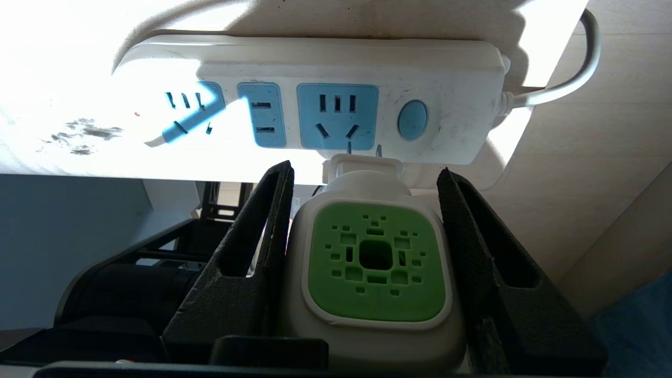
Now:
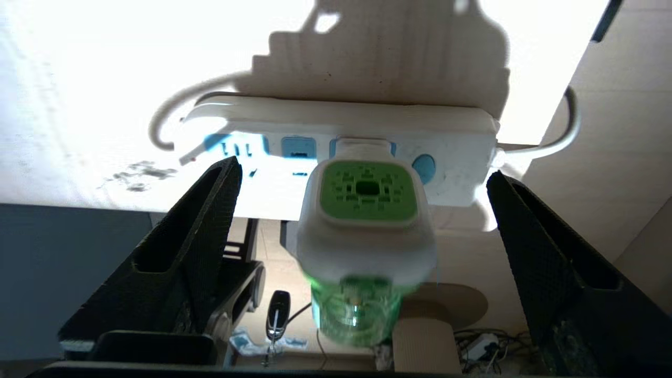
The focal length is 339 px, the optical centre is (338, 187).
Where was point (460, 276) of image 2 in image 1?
hidden
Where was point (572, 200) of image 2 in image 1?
[576, 154]
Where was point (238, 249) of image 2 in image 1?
[233, 212]
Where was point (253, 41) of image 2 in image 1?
out of view
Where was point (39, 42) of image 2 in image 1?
out of view
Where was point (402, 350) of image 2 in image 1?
hidden
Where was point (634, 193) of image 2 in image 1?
[641, 146]
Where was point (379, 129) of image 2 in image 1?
[356, 70]
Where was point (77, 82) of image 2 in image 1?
out of view
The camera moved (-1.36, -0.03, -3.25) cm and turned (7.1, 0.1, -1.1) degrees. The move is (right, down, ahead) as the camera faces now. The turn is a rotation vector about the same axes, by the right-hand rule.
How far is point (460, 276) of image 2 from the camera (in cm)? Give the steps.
Same point in image 1: hidden, so can't triangulate
Depth by eye ≈ 150.7 cm
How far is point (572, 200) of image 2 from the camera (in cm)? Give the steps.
Same point in image 1: (576, 154)
Lens distortion: small
With the camera's turn undone = (576, 154) rotated by (-7.1, -0.1, 1.1) degrees = (574, 201)
Parallax in x = 574 - 572 = 2 px, too small to triangulate
Depth by eye ≈ 120.2 cm
